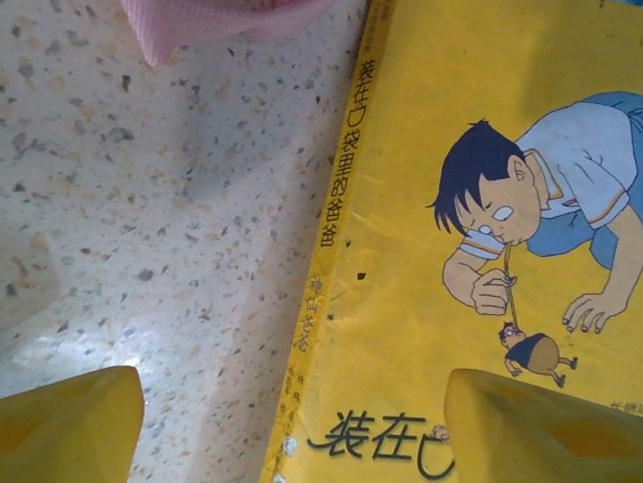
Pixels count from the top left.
**In which direction, right or left, would the pink strap seen at (165,18) travel across the frame if it were taken away from the middle?**
Left

**Seen from the wrist camera, if the arm fetches the book seen at (482,241) and brings it back to the gripper's starting point, is the trip out a move to the left?**
No

**If the book seen at (482,241) gets towed away from the middle of the image, which side goes first, left or right?**
Right

**Sliding a ruler held flat across the picture from its bottom edge upward, which of the pink strap seen at (165,18) or the book seen at (482,241) does the ruler reach first?**
The book

**Assuming identical actual sizes, which would cover more pixels: the pink strap seen at (165,18) or the book seen at (482,241)?**
The pink strap

